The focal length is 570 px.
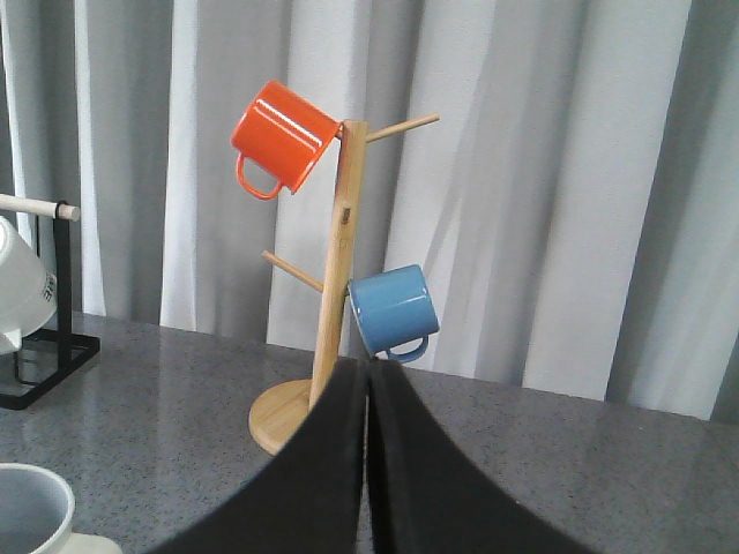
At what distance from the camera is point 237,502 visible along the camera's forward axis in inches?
2.58

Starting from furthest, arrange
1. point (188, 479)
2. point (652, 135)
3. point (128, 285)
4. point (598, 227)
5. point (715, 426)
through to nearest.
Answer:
point (128, 285) > point (715, 426) > point (598, 227) > point (652, 135) > point (188, 479)

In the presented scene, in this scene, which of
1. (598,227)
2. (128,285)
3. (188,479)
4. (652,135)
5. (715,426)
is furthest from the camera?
(128,285)

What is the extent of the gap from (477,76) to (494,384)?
353 millimetres

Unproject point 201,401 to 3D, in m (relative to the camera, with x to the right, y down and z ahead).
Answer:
(-0.164, 0.137, 0.570)

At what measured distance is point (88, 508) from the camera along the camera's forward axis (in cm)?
41.8

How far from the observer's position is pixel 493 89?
1.923ft

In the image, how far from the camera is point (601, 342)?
65.2 centimetres

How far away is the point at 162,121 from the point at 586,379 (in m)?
0.58

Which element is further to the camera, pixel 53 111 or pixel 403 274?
pixel 53 111

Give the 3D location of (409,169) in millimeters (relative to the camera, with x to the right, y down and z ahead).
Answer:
(48, -105, 631)

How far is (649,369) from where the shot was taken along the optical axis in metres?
0.67

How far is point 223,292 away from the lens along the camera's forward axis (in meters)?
0.72

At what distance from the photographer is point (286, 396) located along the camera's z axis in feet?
1.89

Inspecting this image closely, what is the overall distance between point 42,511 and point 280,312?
1.346 feet

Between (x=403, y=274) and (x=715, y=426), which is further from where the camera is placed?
(x=715, y=426)

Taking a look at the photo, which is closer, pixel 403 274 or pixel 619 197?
pixel 403 274

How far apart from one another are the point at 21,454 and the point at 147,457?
0.10 metres

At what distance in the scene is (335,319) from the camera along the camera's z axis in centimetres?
52.1

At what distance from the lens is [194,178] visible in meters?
0.65

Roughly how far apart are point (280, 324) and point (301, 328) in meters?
0.03

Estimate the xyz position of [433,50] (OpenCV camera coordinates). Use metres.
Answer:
(0.070, -0.220, 0.589)

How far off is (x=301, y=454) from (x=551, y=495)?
1.609 feet
